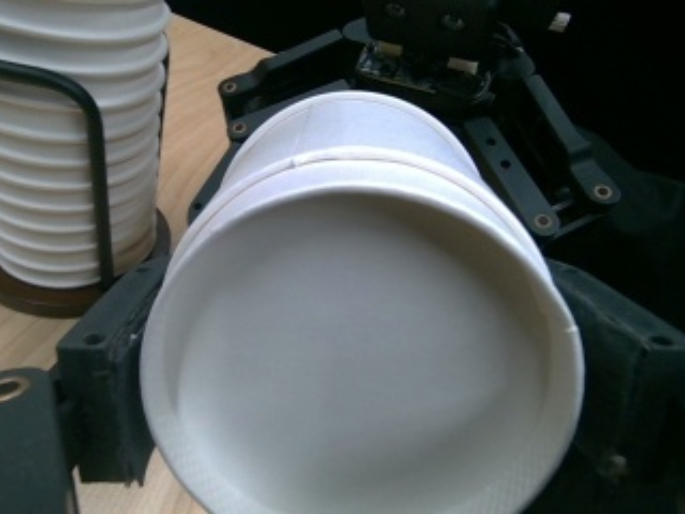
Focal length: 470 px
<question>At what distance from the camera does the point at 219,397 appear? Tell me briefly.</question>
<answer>The depth is 7.1 cm.</answer>
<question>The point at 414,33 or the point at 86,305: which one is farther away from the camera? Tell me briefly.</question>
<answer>My answer is the point at 86,305.</answer>
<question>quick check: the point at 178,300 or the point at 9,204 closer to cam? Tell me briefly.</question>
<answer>The closer one is the point at 178,300.</answer>
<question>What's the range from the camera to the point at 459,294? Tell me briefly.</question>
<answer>6.8 cm from the camera.</answer>
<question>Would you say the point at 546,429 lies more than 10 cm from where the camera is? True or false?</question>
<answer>false</answer>
